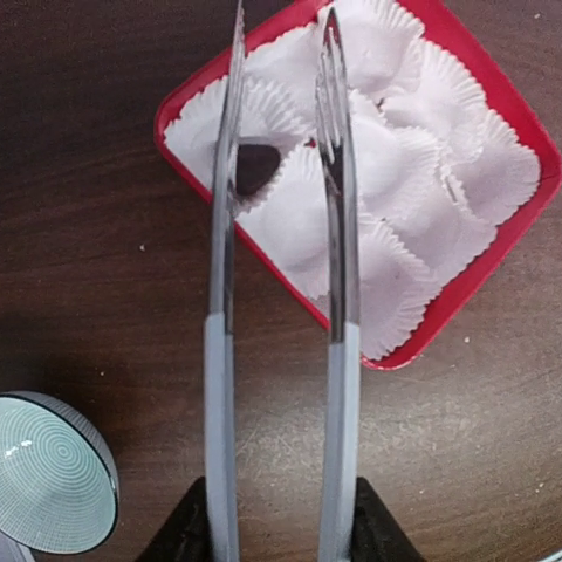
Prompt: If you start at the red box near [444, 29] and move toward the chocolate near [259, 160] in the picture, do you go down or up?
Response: down

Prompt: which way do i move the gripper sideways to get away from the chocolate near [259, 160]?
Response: right

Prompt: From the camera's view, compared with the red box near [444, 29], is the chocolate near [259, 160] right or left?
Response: left

